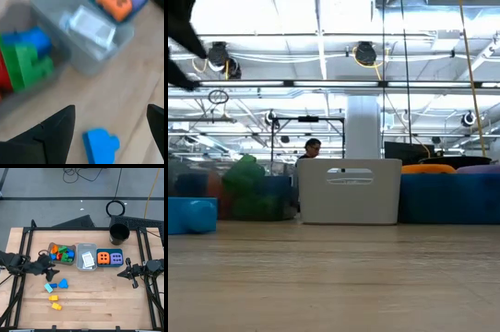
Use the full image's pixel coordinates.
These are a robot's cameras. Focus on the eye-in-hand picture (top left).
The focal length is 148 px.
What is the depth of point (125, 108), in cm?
33.3
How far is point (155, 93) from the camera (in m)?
0.384
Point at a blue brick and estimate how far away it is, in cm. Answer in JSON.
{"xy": [100, 145], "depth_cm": 24.6}
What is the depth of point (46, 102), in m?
0.275
